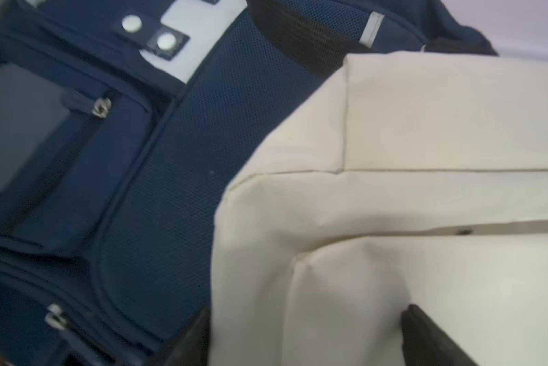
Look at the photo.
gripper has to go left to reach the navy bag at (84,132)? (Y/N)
Y
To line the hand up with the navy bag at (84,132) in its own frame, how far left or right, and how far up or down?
It's 133 mm to the left and 43 mm up in the gripper's frame.
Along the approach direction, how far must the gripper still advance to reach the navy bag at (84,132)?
Something like 70 mm.
